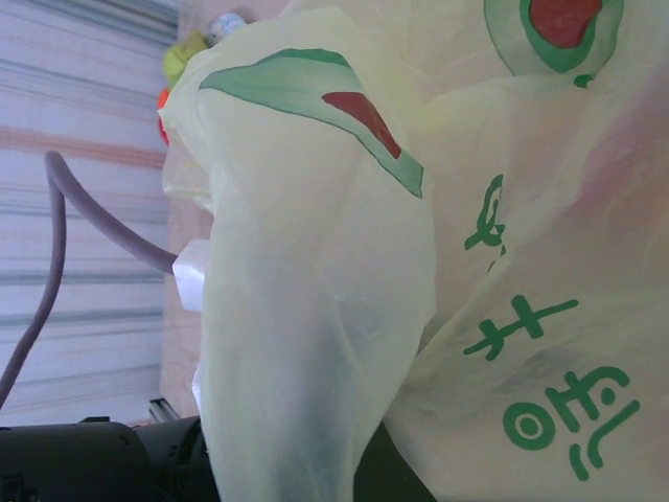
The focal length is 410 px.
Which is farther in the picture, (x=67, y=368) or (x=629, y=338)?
(x=67, y=368)

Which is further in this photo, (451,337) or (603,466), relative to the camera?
(451,337)

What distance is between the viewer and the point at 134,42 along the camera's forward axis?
73.3 centimetres

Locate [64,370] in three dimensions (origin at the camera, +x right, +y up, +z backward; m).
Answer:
(-0.473, -0.216, -0.720)

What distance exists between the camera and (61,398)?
0.72 m

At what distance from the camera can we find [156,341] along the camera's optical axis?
31.65 inches

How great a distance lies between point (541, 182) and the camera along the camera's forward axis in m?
0.21

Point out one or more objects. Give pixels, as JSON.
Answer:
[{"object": "bag", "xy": [313, 273]}]

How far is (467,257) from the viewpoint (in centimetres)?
23.4

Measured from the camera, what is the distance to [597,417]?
186 mm

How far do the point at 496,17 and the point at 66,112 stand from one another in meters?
0.71

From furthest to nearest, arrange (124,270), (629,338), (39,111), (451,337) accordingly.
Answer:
(124,270) → (39,111) → (451,337) → (629,338)

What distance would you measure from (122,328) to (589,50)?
807mm

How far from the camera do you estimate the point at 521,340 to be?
0.690 feet

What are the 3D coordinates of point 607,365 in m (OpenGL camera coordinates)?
(0.126, -0.053, -0.186)

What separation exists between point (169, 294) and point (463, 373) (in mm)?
620

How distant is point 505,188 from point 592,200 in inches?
1.71

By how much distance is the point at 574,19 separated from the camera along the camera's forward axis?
206 mm
